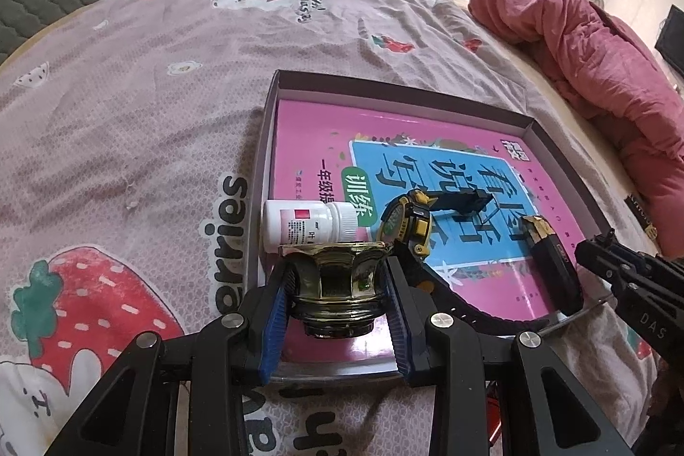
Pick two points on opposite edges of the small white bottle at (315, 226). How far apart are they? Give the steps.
True span ≈ 4.8 cm
Edges: (262, 226), (357, 226)
Span in pixels = 357 − 262 = 95 px
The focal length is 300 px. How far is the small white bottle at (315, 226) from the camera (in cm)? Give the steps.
Depth = focal length × true span ÷ span in pixels = 300 × 4.8 ÷ 95 = 15.2 cm
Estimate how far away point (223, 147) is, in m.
0.200
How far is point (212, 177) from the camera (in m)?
0.182
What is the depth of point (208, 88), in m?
0.240
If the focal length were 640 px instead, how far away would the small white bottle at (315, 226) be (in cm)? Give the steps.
Depth = focal length × true span ÷ span in pixels = 640 × 4.8 ÷ 95 = 32.3 cm
